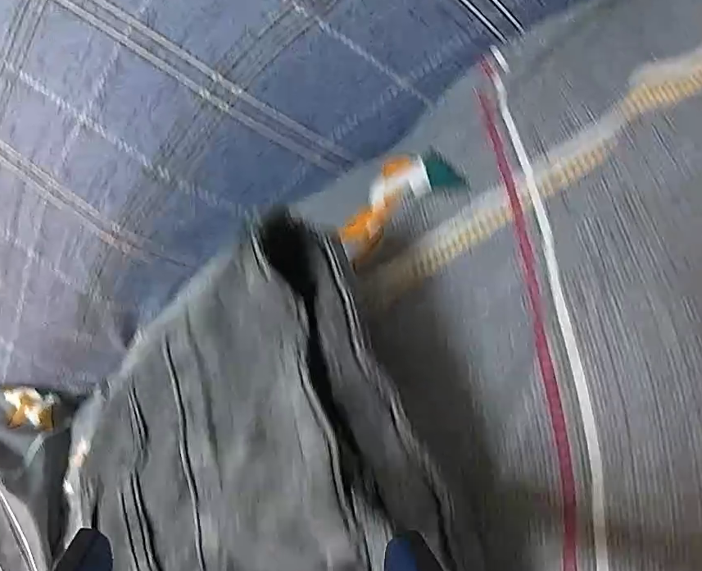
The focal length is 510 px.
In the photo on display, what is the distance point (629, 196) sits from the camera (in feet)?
0.557

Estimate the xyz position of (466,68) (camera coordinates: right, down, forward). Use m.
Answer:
(0.079, -0.141, 0.300)

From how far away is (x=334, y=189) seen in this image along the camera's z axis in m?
0.334

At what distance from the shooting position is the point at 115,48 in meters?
0.295

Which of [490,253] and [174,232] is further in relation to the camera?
[174,232]

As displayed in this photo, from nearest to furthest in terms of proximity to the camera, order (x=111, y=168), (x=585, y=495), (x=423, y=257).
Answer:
(x=585, y=495)
(x=423, y=257)
(x=111, y=168)

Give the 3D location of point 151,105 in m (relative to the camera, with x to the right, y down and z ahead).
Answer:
(-0.130, -0.132, 0.320)

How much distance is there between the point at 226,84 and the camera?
1.018 feet

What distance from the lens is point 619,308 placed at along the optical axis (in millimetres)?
155

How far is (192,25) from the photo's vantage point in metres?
0.285

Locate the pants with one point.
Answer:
(249,448)

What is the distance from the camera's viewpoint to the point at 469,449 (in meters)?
0.168

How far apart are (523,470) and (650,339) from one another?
2.39 inches

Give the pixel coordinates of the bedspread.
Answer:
(683, 358)

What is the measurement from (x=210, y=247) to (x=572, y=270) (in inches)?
11.66

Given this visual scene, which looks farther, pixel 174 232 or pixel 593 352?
pixel 174 232

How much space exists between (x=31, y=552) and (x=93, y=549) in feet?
1.575

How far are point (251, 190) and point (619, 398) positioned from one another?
29.1cm

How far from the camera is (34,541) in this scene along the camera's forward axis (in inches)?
15.99
